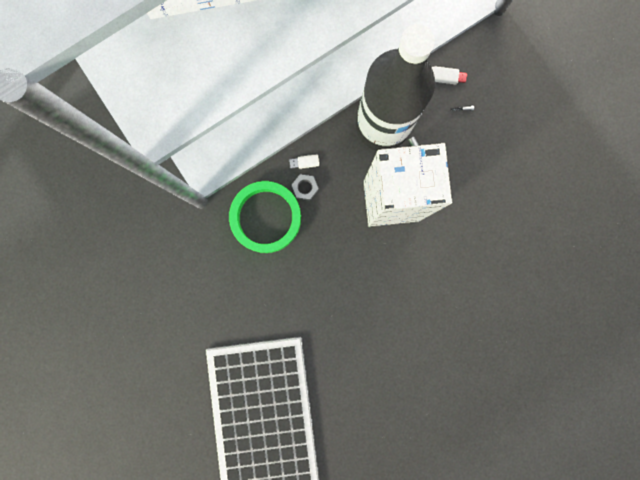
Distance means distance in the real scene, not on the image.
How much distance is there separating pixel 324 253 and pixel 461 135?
0.26 metres

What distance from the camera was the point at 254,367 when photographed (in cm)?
79.4

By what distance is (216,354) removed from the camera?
0.80 m

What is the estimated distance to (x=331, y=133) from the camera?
831mm

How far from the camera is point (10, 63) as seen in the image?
319 millimetres

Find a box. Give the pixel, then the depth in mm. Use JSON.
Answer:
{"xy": [407, 184], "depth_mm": 615}

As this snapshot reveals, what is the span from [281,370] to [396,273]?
20.6cm

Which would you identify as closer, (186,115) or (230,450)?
(186,115)

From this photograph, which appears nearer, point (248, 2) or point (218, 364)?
point (248, 2)

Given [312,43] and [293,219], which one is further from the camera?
[293,219]

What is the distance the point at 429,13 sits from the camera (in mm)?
827

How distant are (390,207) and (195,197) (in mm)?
270

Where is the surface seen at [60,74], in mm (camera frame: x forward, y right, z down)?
(836, -369, -235)

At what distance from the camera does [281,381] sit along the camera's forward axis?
2.603ft

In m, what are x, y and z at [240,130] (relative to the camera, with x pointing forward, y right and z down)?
(0.818, -0.111, -0.152)

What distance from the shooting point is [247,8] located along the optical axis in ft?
1.88

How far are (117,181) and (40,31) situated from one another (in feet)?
1.72

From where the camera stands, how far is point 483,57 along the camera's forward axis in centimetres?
83.7
